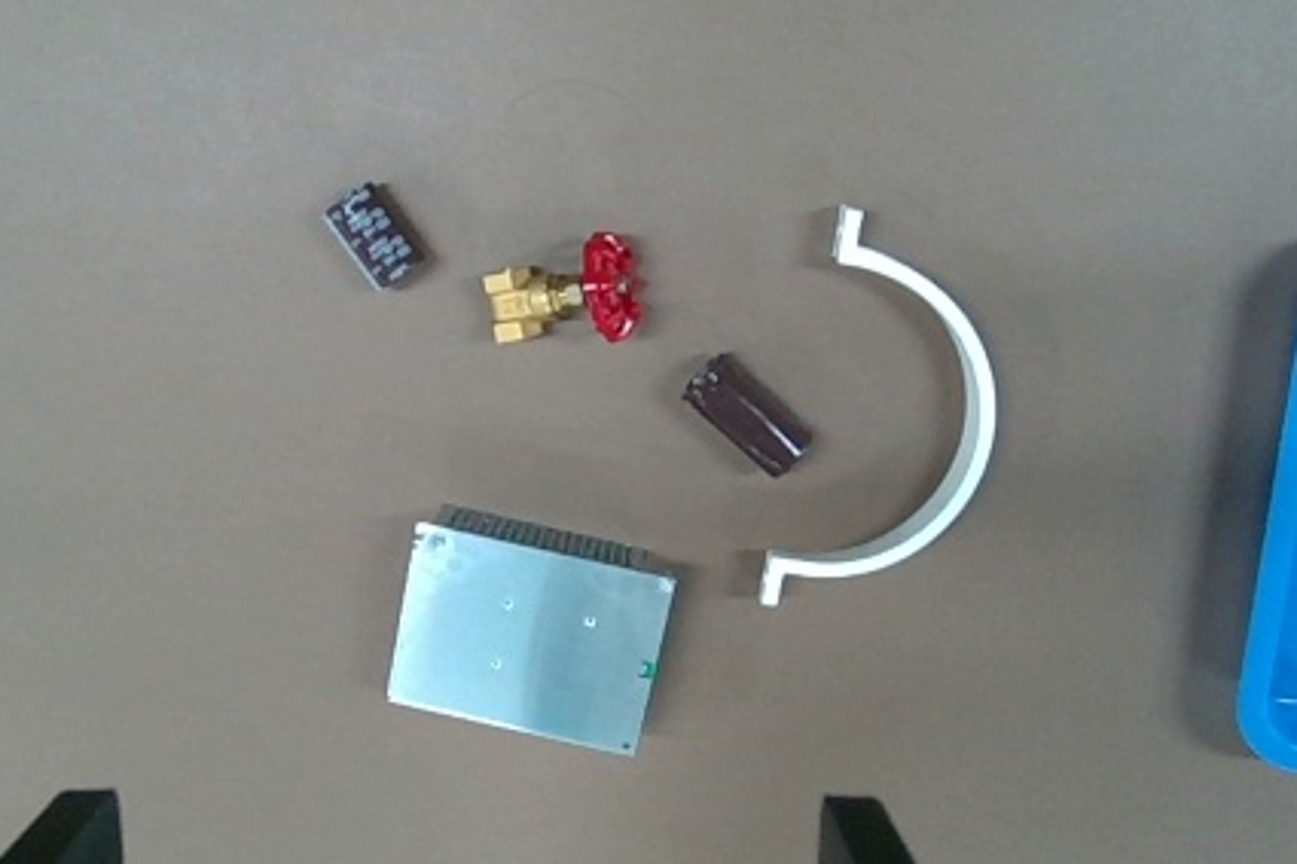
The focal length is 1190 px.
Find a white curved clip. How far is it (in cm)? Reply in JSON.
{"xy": [895, 544], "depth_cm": 57.6}
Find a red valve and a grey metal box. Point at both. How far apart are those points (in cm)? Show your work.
Red valve: pixel (611, 279), depth ≈ 54.5 cm
Grey metal box: pixel (529, 627), depth ≈ 58.8 cm
Offset in the image plane ≈ 17.2 cm
Depth offset = 58.8 - 54.5 = 4.3 cm
Total distance = √(offset in the image plane² + depth offset²) = √(17.2² + 4.3²) = 17.7 cm
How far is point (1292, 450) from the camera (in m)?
0.540
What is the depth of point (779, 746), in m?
0.628
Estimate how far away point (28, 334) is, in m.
0.621
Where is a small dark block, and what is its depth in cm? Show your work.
Pixel: (721, 392)
Edge pixels: (700, 369), (798, 461)
Span in the image = √((798 - 700)² + (461 - 369)²) = 134 px
Physical span ≈ 6.5 cm
Distance = focal length × physical span / span in the image = 1190 × 6.5 / 134 = 57.7 cm
